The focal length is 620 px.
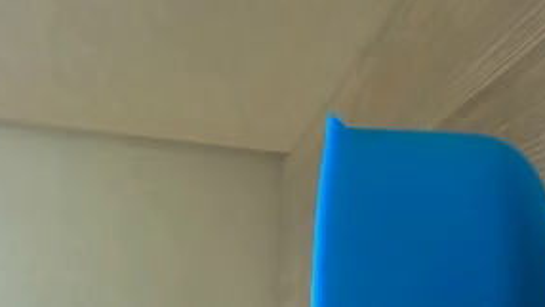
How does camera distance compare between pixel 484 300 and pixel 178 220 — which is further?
pixel 178 220

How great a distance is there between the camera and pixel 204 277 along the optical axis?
46.31 inches

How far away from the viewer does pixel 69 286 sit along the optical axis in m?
1.13

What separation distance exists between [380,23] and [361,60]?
73 mm

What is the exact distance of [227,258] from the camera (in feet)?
3.91

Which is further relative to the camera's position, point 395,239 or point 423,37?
point 423,37

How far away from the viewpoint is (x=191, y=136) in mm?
1126

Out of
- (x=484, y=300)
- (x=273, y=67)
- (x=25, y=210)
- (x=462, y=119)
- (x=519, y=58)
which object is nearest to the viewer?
(x=484, y=300)

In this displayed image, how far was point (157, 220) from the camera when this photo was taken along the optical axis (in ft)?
3.85

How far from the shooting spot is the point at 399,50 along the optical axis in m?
0.64

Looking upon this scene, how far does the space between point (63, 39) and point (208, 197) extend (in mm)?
488

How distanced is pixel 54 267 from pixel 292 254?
16.87 inches

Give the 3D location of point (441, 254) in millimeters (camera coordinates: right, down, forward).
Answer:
(31, 19, 111)

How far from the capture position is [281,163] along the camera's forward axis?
1.24 meters

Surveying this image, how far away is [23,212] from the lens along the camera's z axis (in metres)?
1.12

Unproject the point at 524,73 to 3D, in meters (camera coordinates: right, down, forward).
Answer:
(0.166, -0.052, 0.400)

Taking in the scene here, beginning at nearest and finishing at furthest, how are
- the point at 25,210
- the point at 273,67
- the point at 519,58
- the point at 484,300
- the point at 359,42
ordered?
the point at 484,300 → the point at 519,58 → the point at 359,42 → the point at 273,67 → the point at 25,210

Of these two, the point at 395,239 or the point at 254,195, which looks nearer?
the point at 395,239

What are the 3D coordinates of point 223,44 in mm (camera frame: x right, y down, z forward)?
(-57, -130, 776)

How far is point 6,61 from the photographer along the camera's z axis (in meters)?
0.86

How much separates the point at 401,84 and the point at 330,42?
6.08 inches

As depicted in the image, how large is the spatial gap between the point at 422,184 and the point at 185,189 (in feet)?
3.59

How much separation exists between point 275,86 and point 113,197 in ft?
1.43
